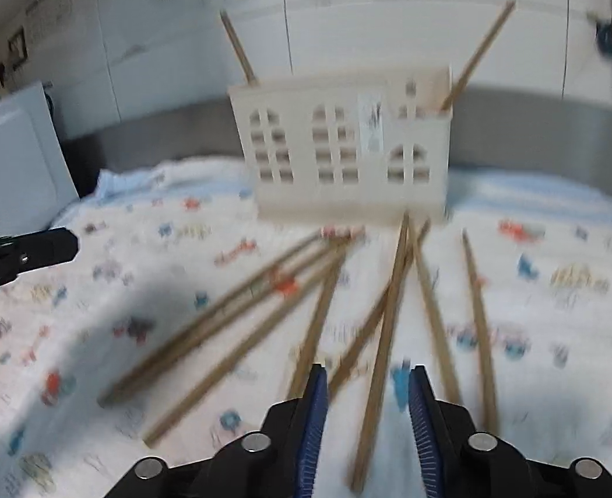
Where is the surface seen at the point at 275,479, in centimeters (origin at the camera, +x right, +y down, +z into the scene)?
(-0.8, 4.9, 6.6)

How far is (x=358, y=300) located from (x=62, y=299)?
1.069 feet

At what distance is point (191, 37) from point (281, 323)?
0.422m

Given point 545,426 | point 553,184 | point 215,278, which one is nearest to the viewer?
point 545,426

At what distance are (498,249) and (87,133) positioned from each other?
68.0 cm

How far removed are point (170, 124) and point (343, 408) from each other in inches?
18.44

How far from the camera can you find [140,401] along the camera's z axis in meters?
0.212

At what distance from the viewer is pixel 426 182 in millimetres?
297

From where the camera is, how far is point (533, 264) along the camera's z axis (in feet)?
0.833

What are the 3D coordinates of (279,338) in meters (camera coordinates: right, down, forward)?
(-0.019, 0.061, 0.239)

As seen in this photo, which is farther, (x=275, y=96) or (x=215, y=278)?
(x=215, y=278)

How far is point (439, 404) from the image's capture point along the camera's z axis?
8.7 cm

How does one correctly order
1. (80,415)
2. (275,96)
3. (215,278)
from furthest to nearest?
(215,278)
(275,96)
(80,415)

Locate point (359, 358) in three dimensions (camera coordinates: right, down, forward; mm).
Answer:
(32, 67, 212)

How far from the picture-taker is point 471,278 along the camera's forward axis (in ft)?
0.830

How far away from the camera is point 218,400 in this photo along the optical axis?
206 millimetres

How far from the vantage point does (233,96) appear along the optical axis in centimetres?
30.0

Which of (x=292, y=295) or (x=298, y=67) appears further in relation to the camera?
(x=298, y=67)

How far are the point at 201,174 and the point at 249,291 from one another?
0.260 meters

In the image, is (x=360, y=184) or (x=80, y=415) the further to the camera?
(x=360, y=184)

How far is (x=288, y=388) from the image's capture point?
0.203 meters

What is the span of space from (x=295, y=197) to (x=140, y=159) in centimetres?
35.0

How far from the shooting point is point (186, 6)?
0.399 m
